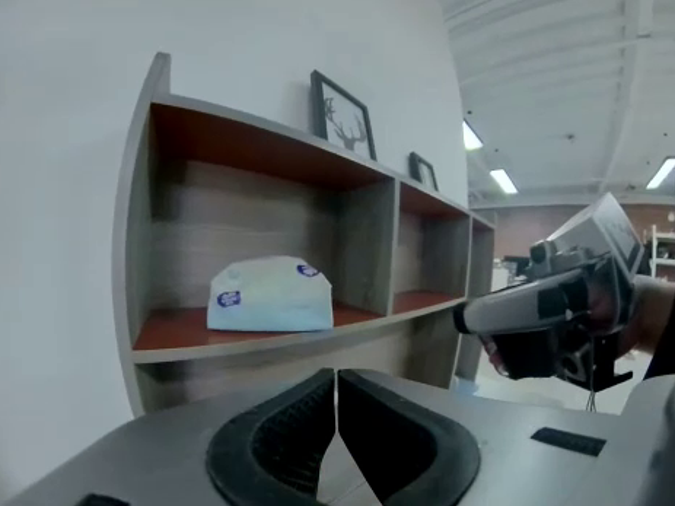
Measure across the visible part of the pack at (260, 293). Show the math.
Physical span ≈ 12.9 cm
Endpoints: (209, 293), (331, 293)
Span in the image = 331 - 209 = 122 px
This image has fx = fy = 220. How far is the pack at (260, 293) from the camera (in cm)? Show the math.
Depth = focal length × physical span / span in the image = 220 × 12.9 / 122 = 23.3 cm
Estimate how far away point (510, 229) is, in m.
3.737
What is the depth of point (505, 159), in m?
2.839
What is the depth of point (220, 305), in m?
0.199
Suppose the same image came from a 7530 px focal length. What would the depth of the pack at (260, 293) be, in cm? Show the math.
Depth = focal length × physical span / span in the image = 7530 × 12.9 / 122 = 796.2 cm
